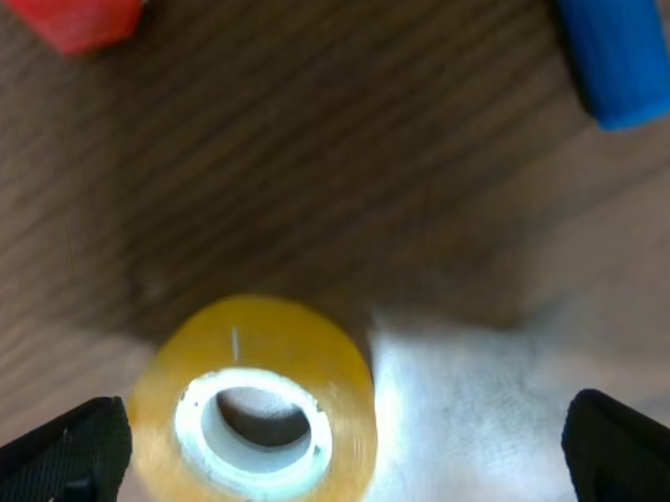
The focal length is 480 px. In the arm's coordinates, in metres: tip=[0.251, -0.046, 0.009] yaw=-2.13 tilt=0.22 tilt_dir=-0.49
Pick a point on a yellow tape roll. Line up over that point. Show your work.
Yellow tape roll: at (253, 332)
Where the gripper would land: (342, 408)
Gap right in the picture ~ -0.019 m
Gap up in the picture ~ 0.015 m
Picture right, in the arm's axes = (cos(yaw), sin(yaw)) = (cos(-2.13), sin(-2.13)) = (-0.531, -0.848)
Picture up, in the arm's axes = (-sin(yaw), cos(yaw)) = (0.848, -0.531)
Move = gap right * picture right + gap up * picture up = -0.019 * (-0.531, -0.848) + 0.015 * (0.848, -0.531) = (0.023, 0.008) m
New position = tip + move = (0.251, -0.046) + (0.023, 0.008) = (0.274, -0.038) m
Length of the move = sqrt(0.023**2 + 0.008**2) = 0.024 m
Lined up to begin with (within 0.02 m)? 0.024 >= 0.02, so no
